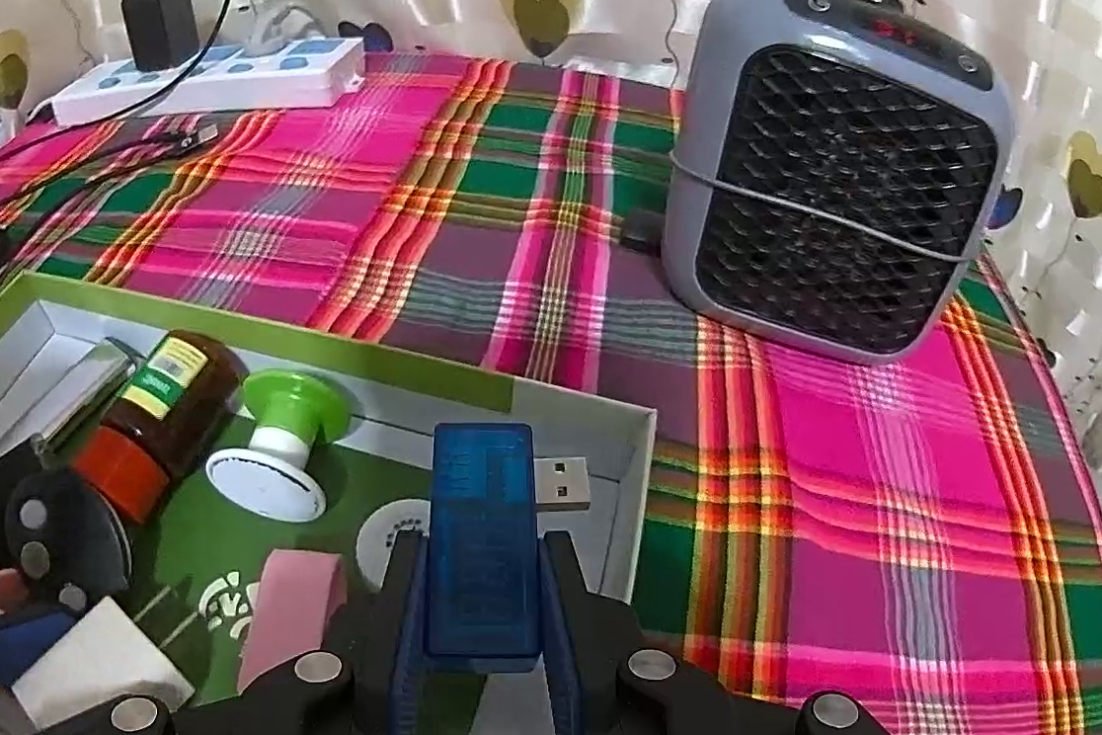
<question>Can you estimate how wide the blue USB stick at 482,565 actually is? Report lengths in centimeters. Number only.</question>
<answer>2.1</answer>
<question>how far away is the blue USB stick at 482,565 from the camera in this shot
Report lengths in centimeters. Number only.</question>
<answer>11.3</answer>
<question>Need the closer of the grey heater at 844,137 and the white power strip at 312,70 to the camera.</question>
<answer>grey heater</answer>
